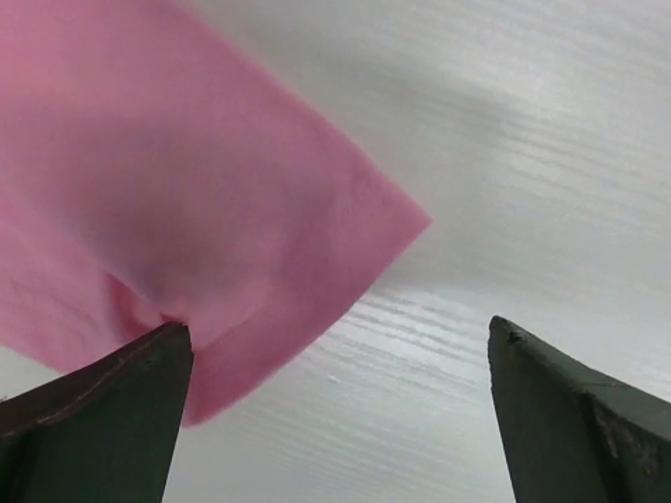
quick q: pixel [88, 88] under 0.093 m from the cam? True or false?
False.
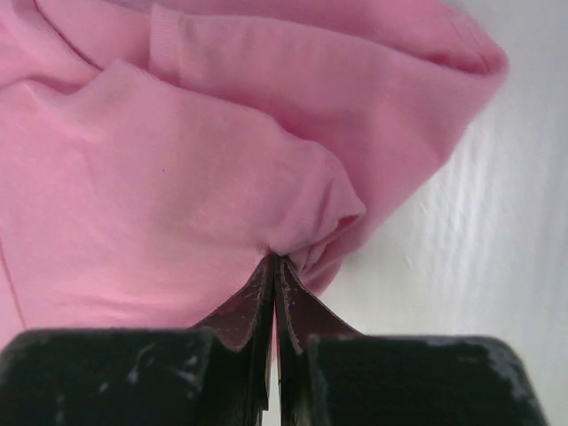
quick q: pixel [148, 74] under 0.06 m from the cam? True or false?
False.
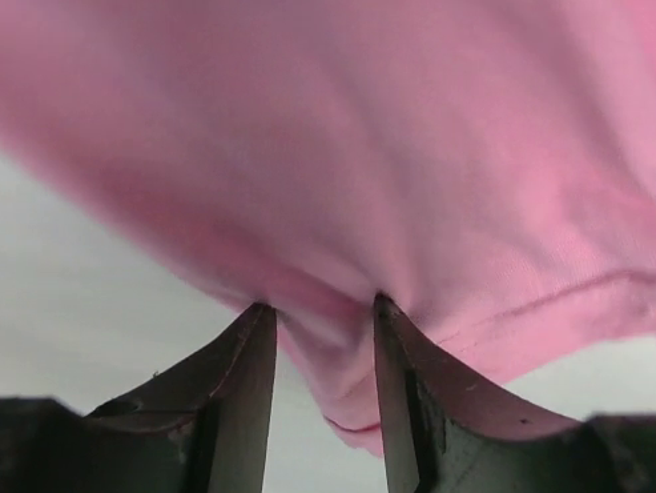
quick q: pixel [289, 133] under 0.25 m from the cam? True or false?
True.
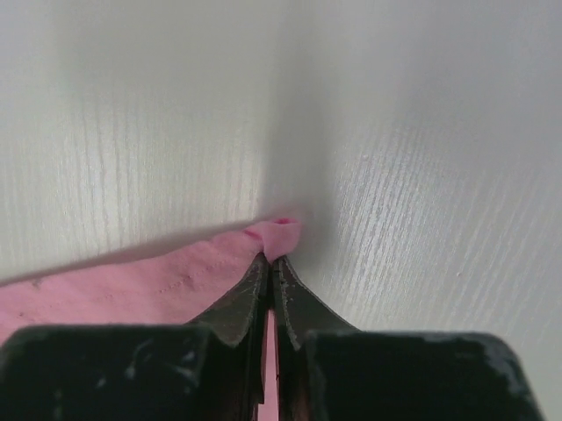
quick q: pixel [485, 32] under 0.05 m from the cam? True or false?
False.
